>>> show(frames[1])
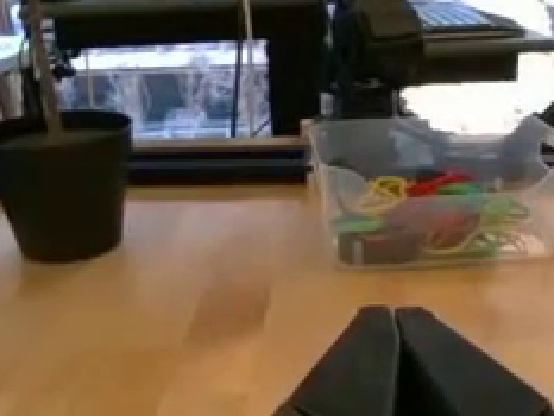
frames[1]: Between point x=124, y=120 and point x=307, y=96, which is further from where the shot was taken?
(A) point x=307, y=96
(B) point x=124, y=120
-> (A) point x=307, y=96
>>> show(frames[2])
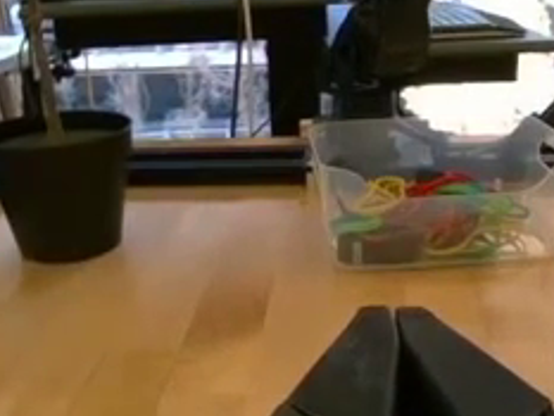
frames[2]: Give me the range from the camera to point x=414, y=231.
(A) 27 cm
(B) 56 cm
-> (B) 56 cm
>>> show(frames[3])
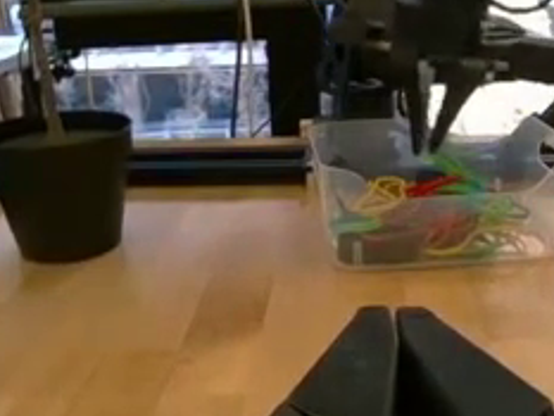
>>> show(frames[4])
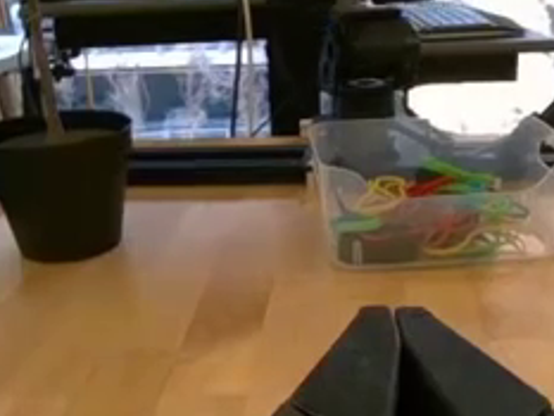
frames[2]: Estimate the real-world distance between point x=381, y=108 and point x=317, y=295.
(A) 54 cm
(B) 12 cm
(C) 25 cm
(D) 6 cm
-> (C) 25 cm
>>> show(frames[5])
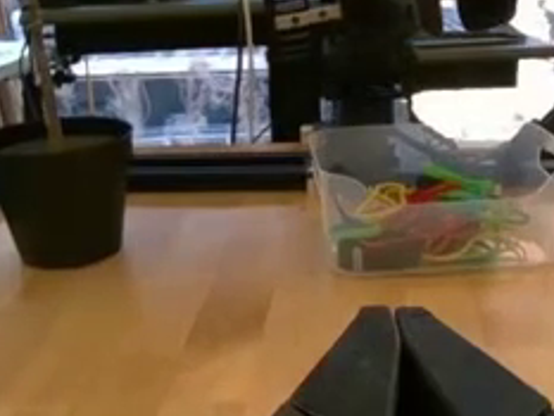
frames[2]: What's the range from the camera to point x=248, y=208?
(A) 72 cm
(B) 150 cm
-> (A) 72 cm
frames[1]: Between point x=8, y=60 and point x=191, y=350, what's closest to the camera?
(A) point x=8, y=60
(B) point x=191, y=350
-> (B) point x=191, y=350
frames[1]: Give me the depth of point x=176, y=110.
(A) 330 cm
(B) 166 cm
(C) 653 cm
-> (A) 330 cm
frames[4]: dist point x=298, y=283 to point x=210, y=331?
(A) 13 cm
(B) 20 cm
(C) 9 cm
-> (C) 9 cm
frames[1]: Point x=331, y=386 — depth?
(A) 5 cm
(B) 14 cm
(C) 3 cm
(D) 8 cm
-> (D) 8 cm
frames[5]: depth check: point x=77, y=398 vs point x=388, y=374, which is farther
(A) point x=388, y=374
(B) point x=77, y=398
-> (B) point x=77, y=398
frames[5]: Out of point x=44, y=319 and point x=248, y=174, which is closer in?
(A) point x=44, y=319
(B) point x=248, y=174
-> (A) point x=44, y=319
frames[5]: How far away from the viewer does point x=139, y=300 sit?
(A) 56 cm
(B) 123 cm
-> (A) 56 cm
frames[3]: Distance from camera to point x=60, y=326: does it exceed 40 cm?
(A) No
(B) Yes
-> (B) Yes
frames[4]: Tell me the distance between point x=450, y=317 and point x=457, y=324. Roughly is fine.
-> 1 cm
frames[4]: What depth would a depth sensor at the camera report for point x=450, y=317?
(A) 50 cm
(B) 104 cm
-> (A) 50 cm
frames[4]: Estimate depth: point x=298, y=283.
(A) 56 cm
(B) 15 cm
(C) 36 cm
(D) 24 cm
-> (A) 56 cm
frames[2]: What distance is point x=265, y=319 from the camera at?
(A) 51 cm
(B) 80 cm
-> (A) 51 cm
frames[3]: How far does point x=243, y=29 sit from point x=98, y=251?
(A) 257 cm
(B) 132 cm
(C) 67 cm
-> (C) 67 cm
